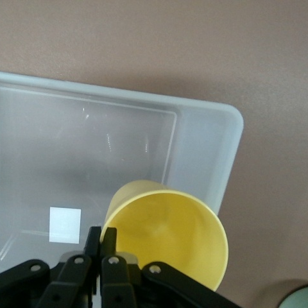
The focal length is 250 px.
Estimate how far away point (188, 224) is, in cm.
19.7
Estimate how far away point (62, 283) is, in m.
0.094
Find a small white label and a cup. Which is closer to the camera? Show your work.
Small white label: pixel (65, 224), depth ≈ 29.0 cm
Cup: pixel (170, 233), depth ≈ 21.5 cm
Comparison: 21.5 < 29.0
Closer to the camera: cup
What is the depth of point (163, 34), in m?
0.240
